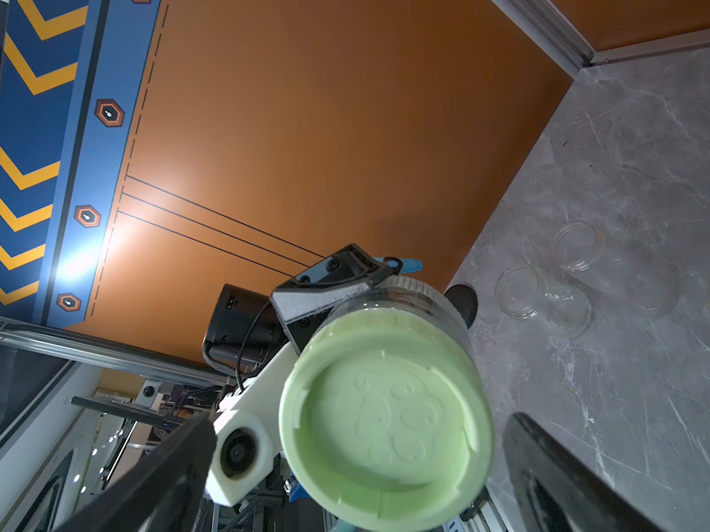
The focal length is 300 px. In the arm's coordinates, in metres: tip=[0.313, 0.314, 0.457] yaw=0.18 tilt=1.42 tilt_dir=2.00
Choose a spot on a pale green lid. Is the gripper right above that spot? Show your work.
Pale green lid: at (386, 420)
Where the gripper would land: (442, 450)
Offset right in the image ≈ -0.009 m
Offset up in the image ≈ 0.010 m
Image right, in the arm's axes = (cos(yaw), sin(yaw)) = (cos(0.18), sin(0.18)) = (0.984, 0.179)
Image up, in the arm's axes = (-sin(yaw), cos(yaw)) = (-0.179, 0.984)
Move = offset right × image right + offset up × image up = -0.009 × (0.984, 0.179) + 0.010 × (-0.179, 0.984) = (-0.011, 0.008) m
New position = tip + move = (0.313, 0.314) + (-0.011, 0.008) = (0.302, 0.322) m
Length of the move = √((-0.011)² + 0.008²) = 0.014 m
Lined up (within 0.02 m)? 0.014 < 0.02, so yes
